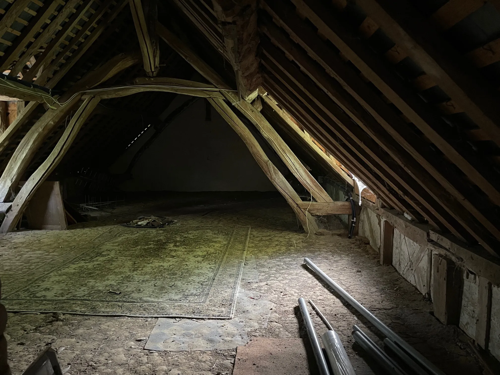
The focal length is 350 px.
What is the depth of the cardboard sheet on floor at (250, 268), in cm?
364.3
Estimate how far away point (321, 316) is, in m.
2.58
